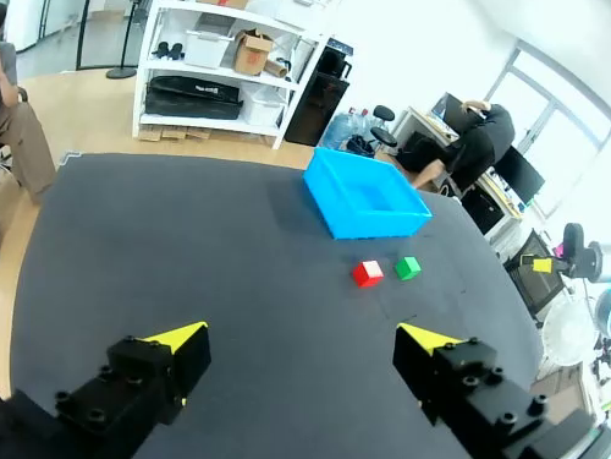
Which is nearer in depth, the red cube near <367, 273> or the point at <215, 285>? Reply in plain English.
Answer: Of the red cube near <367, 273> and the point at <215, 285>, the shallower in depth is the point at <215, 285>.
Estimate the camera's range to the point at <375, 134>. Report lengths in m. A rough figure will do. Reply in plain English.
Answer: From where the picture was taken, the point at <375, 134> is about 2.26 m away.
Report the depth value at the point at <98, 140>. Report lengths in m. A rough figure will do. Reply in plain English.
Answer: From the lens, the point at <98, 140> is about 1.25 m away.
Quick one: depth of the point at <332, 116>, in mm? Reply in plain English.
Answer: The camera is separated from the point at <332, 116> by 2176 mm.
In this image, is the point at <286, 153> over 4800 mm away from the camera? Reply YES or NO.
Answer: NO
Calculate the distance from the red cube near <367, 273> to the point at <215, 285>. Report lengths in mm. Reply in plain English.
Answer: The estimated distance from the point at <215, 285> to the red cube near <367, 273> is 209 mm.
